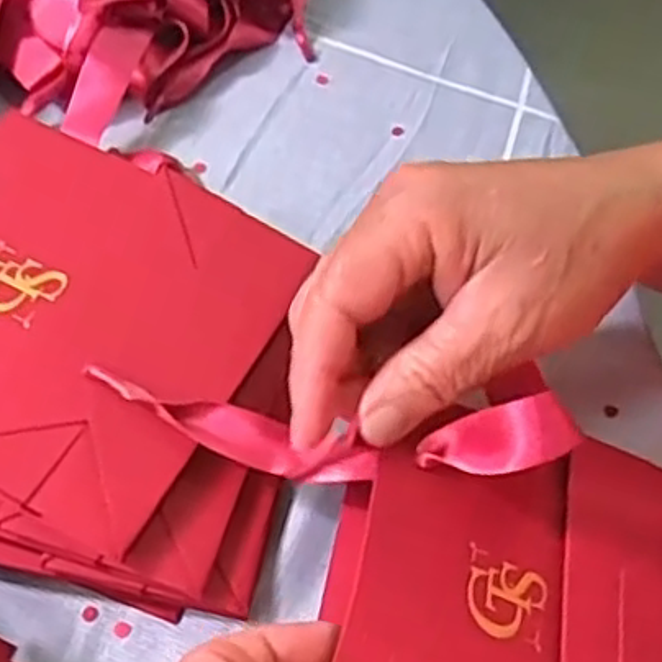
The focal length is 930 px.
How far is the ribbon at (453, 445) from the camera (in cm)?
29.2
